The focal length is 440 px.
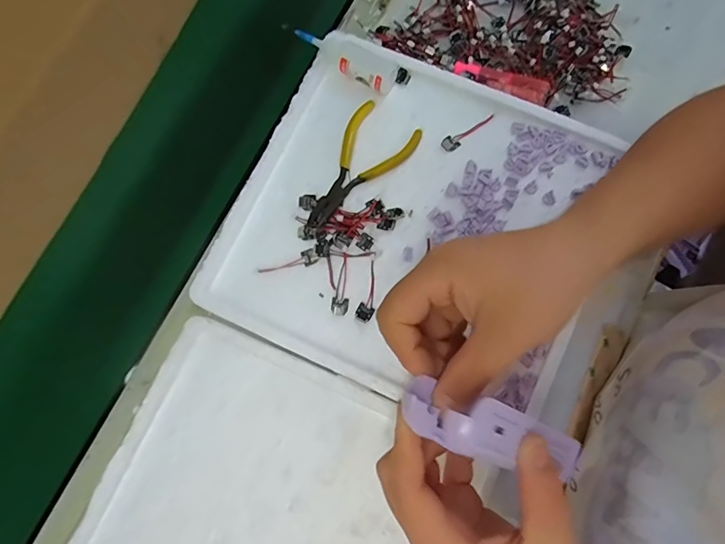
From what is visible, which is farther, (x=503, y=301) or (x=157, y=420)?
(x=157, y=420)

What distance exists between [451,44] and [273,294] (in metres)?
0.258

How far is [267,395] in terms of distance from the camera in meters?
0.333

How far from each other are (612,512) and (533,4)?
0.398 metres

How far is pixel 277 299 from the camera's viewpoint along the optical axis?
34.6cm

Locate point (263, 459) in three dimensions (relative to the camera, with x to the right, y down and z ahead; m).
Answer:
(-0.071, 0.137, 0.331)

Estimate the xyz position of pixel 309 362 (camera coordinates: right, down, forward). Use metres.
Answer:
(-0.038, 0.066, 0.330)

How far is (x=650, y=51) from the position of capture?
0.523 m

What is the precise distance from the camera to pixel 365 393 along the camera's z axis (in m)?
0.318

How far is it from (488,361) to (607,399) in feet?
0.502

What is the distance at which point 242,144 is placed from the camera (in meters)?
0.403

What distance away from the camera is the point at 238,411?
0.336 m

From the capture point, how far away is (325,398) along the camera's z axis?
1.066 ft

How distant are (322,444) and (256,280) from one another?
13.2 cm

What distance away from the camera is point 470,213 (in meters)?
0.334

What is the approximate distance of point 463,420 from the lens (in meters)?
0.179

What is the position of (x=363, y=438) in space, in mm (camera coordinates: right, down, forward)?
(1, 119, 316)

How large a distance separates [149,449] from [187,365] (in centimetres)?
6.4

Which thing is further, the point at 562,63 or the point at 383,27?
the point at 383,27

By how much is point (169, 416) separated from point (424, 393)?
0.212 meters

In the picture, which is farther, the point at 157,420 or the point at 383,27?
the point at 383,27

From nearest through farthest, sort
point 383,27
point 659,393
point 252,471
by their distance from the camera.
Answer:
point 659,393
point 252,471
point 383,27

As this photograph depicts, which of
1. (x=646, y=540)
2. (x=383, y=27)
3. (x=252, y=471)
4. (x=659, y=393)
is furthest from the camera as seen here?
(x=383, y=27)
